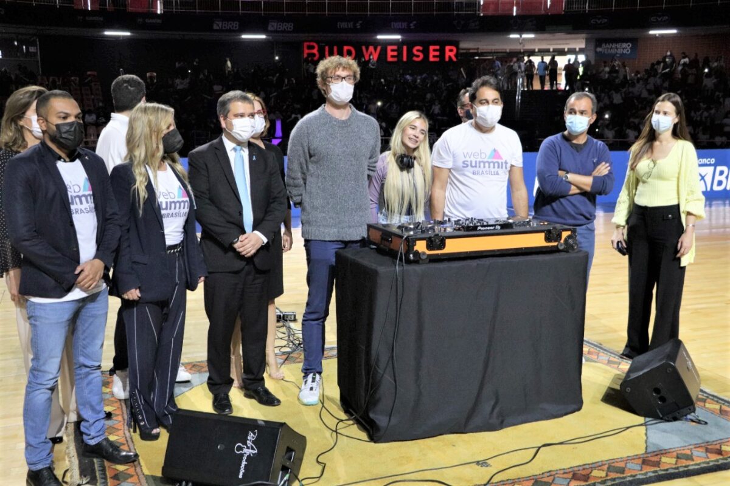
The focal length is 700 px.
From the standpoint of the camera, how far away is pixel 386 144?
1420 cm

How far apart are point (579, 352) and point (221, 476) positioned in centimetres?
184

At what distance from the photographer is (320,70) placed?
3.73 metres

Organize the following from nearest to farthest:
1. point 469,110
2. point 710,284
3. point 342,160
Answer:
point 342,160, point 469,110, point 710,284

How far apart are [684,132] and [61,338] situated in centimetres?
362

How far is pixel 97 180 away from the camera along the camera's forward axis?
2.93 m

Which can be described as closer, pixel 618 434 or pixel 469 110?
pixel 618 434

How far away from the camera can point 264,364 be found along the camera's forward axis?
383cm

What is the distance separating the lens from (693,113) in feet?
53.7

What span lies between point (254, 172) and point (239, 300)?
0.67 m

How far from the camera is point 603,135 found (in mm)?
15555

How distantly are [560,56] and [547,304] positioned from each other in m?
18.9

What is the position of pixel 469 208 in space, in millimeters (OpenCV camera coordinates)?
(581, -194, 3900)

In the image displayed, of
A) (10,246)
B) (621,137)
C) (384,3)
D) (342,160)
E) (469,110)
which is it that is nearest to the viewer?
(10,246)

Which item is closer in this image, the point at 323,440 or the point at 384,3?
the point at 323,440

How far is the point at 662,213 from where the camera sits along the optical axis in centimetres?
420

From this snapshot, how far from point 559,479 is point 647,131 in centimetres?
236

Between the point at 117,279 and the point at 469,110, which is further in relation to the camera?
the point at 469,110

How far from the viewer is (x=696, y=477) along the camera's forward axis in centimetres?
299

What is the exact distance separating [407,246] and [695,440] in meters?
1.65

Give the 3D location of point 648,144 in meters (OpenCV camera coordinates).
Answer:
(1.73, -0.60, 4.31)

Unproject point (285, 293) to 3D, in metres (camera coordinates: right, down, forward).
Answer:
(-0.70, 0.44, 6.14)

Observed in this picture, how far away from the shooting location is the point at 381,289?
3.09 m
